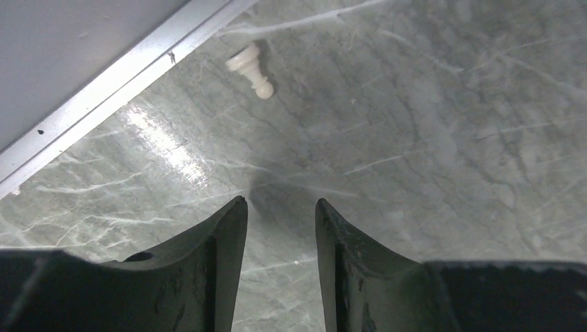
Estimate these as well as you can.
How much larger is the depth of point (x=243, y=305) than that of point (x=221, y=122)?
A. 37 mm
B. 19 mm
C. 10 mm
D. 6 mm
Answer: A
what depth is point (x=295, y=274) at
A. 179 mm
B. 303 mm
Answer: A
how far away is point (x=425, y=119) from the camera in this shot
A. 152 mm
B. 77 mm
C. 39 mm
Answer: A
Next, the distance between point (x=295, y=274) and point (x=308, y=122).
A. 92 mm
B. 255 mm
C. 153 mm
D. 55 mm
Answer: A
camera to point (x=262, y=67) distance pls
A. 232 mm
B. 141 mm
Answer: B
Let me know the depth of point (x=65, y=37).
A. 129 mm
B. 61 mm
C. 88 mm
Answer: A
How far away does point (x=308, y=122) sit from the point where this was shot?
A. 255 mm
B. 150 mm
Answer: B
